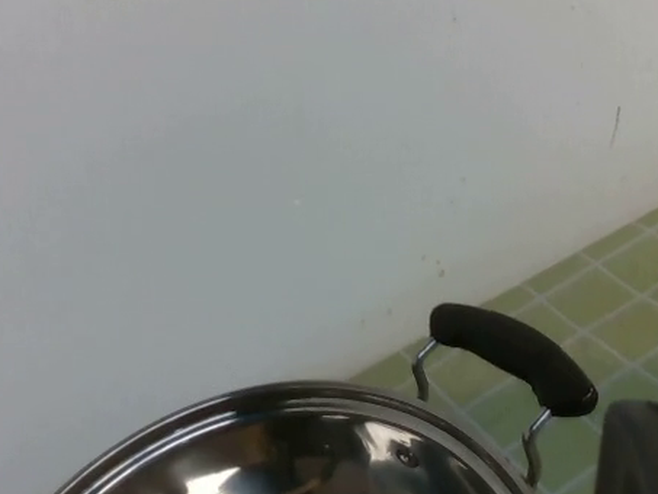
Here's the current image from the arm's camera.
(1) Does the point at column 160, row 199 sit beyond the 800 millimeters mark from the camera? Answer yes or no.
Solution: No.
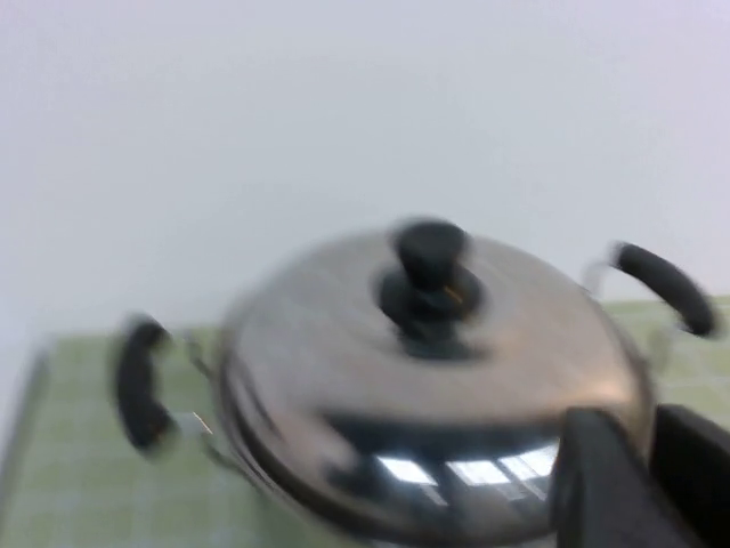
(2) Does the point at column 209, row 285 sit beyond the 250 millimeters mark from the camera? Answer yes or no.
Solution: Yes.
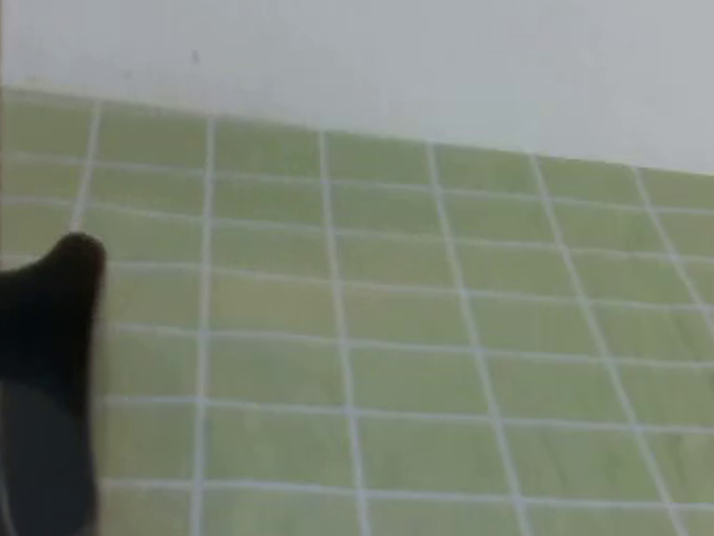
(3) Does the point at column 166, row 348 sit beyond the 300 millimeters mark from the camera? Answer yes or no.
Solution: Yes.
